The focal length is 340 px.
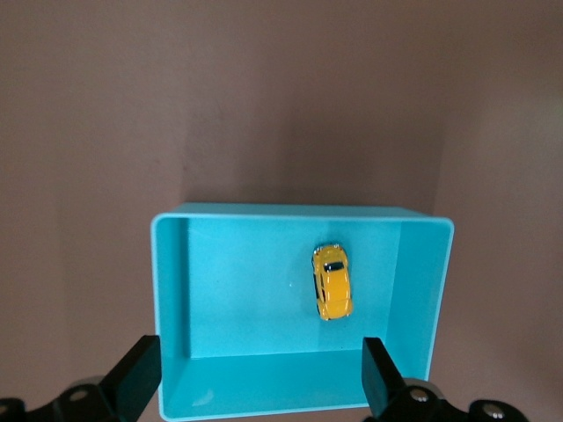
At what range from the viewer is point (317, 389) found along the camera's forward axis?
42.1 cm

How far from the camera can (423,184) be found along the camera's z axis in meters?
0.46

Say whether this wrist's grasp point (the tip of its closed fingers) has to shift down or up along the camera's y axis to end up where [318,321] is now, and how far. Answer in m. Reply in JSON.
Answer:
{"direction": "down", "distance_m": 0.090}

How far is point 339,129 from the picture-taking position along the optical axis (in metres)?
0.43

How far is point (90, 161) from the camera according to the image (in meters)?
0.39

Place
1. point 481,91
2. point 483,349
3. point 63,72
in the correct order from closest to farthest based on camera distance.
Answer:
point 63,72
point 481,91
point 483,349

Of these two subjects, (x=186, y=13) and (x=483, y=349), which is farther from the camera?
(x=483, y=349)

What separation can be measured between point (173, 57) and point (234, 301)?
311 millimetres

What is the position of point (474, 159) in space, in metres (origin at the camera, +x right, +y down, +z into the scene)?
(0.263, -0.076, 0.467)

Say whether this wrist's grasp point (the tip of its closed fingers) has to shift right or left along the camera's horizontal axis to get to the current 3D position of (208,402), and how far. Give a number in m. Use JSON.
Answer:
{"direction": "left", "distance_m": 0.077}

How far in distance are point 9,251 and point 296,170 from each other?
35.9cm

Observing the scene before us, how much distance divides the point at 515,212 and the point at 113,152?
0.55 m

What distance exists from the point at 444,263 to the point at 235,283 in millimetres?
259

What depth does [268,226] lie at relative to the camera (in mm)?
441

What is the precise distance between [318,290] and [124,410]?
13.49 inches

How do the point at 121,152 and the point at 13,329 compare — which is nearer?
the point at 121,152

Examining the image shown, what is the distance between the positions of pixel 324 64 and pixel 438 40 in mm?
150

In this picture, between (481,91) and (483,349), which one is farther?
(483,349)

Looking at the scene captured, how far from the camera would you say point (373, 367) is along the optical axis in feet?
0.42

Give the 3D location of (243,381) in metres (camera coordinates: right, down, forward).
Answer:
(-0.052, 0.211, 0.429)

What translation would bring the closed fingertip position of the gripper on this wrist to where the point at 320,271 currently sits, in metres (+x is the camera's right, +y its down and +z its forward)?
(0.057, 0.009, 0.269)

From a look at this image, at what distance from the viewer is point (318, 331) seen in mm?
490

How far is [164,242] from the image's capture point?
0.36 metres

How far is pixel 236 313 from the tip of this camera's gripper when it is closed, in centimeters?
31.3

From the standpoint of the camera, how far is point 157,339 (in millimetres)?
147

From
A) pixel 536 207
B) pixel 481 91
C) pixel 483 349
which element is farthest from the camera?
pixel 483 349

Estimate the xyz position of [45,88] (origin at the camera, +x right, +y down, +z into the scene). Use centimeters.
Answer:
(-26.2, -13.9, 37.1)
